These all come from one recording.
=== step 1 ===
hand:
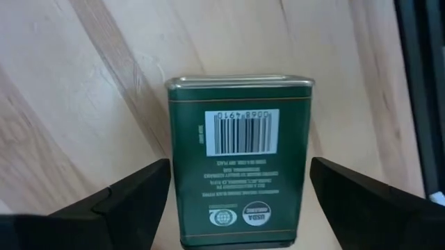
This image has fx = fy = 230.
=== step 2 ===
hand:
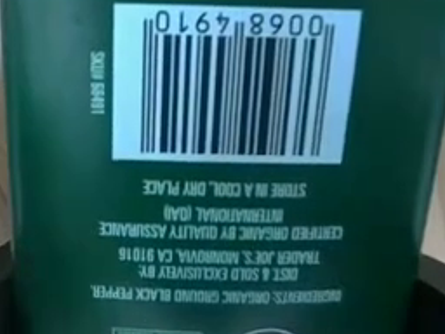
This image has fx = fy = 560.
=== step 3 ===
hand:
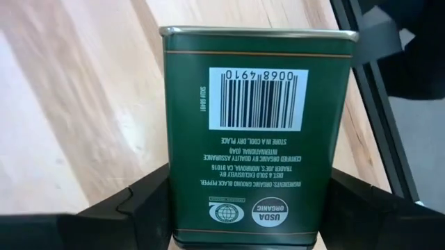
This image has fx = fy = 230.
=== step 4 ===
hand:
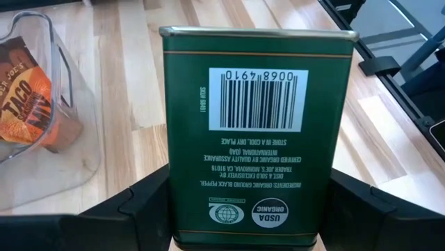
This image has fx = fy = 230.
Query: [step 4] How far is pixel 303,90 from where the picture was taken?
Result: The depth is 2.6 inches.
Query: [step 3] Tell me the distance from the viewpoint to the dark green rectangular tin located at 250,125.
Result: 2.7 inches or so.
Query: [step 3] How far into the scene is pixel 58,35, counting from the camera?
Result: It's 6.2 inches away.
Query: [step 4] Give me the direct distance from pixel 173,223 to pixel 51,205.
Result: approx 9.3 inches
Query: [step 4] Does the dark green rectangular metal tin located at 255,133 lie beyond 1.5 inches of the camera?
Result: yep
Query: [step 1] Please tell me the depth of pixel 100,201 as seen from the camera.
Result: 2.5 inches from the camera.
